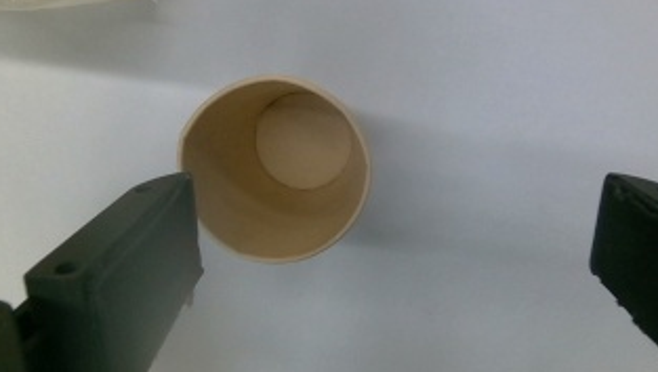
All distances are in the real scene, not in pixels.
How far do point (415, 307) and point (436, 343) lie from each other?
27 mm

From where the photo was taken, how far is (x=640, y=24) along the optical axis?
8.61 inches

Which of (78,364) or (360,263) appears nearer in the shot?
(78,364)

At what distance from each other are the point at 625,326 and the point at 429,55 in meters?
0.194

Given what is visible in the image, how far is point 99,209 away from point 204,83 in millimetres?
98

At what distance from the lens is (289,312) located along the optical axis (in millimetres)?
277

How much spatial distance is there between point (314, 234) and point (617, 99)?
0.173 m

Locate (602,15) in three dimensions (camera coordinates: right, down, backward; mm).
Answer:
(139, -86, -220)

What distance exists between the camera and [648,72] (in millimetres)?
224

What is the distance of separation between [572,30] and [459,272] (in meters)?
0.143

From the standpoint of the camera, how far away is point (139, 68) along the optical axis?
0.817 ft

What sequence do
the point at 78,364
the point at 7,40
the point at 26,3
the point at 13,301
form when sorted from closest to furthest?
1. the point at 78,364
2. the point at 26,3
3. the point at 7,40
4. the point at 13,301

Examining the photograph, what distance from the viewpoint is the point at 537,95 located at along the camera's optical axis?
23.2cm

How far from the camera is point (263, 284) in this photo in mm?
274

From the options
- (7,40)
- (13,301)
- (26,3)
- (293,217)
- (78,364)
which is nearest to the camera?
(78,364)

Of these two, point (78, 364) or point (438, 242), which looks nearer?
point (78, 364)

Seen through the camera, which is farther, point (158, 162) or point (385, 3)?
point (158, 162)

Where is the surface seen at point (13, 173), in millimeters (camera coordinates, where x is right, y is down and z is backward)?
(-181, -8, -271)

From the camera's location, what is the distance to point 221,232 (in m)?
0.186

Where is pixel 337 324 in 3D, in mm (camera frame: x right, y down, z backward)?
(5, 82, -276)

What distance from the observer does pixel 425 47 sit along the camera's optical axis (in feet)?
0.761

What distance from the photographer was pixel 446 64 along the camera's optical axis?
233 millimetres

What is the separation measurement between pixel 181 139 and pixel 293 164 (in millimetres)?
85
